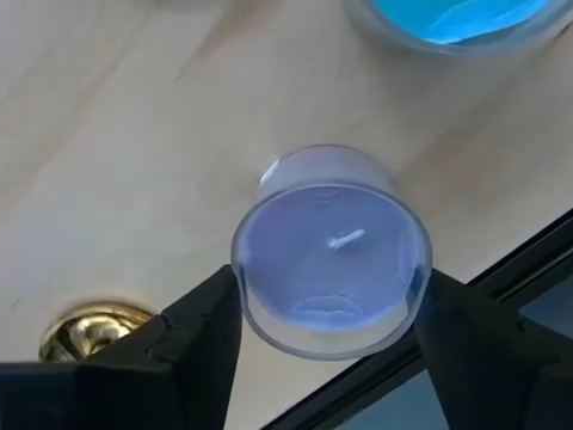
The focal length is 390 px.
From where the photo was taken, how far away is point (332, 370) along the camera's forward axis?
5.80 inches

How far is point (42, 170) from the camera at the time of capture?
0.415 feet

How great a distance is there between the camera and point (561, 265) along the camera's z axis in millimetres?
121

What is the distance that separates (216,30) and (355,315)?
3.34 inches

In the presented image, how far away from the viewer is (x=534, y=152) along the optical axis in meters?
0.109

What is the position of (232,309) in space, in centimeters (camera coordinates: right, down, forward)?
(-1.3, 2.2, 9.0)

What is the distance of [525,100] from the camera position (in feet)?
0.341

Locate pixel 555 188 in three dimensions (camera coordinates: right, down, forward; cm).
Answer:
(7.9, -0.8, 11.3)

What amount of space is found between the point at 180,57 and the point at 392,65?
5.8 centimetres

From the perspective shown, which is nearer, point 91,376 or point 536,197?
point 91,376

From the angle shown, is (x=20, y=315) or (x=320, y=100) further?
(x=20, y=315)

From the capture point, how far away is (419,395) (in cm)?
14.8

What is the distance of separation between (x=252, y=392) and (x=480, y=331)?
0.367 feet

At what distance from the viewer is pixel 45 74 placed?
0.114 metres

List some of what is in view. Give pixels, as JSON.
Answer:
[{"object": "lilac glass candle", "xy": [331, 252]}]

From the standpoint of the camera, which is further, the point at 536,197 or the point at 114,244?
the point at 114,244

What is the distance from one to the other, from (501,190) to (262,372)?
108 millimetres

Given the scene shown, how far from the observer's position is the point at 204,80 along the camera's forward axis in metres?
0.110
